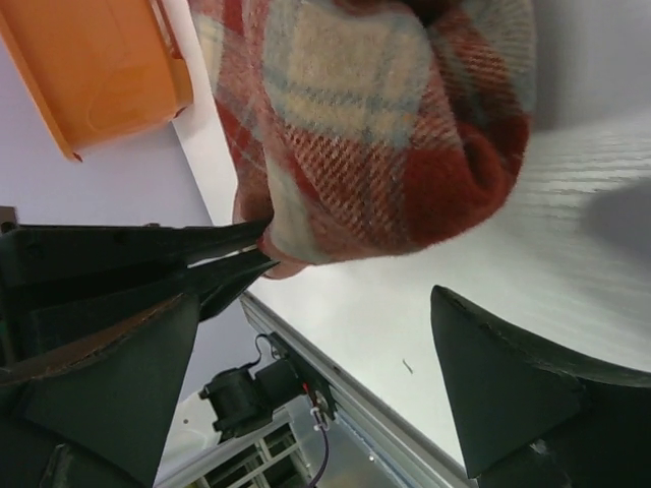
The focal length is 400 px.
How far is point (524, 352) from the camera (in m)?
0.086
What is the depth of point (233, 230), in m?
0.199
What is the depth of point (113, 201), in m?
0.721
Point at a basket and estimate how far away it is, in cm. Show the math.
Location: (91, 71)
Opposite edges: (27, 86), (170, 23)
Size in the image = √((170 - 27)² + (86 - 23)²) = 156 px
Physical size ≈ 17.1 cm
Distance = focal length × physical size / size in the image = 400 × 17.1 / 156 = 43.8 cm
